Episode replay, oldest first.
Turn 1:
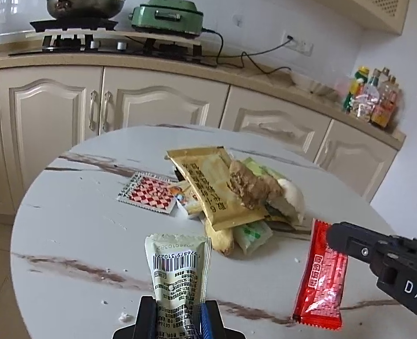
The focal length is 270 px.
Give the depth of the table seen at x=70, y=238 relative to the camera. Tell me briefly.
The camera is 250 mm from the table seen at x=70, y=238.
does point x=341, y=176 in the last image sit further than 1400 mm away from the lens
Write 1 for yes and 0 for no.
0
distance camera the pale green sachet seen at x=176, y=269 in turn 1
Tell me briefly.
It's 110 mm away.
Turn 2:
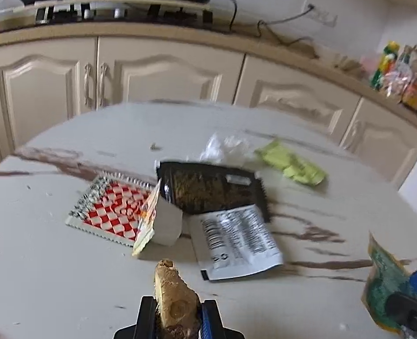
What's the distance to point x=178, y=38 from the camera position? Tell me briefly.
It's roughly 678 mm from the lens.
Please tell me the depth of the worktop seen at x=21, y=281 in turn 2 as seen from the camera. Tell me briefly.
It's about 129 mm away.
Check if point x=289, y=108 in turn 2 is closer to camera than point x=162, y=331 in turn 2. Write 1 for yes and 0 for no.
0
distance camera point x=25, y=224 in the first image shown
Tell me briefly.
It's roughly 249 mm from the lens.
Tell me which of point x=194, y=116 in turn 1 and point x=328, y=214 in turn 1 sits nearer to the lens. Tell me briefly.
Point x=328, y=214 in turn 1 is nearer the lens.
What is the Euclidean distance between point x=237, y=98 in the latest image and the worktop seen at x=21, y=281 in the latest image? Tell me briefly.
Straight line: 742 mm.
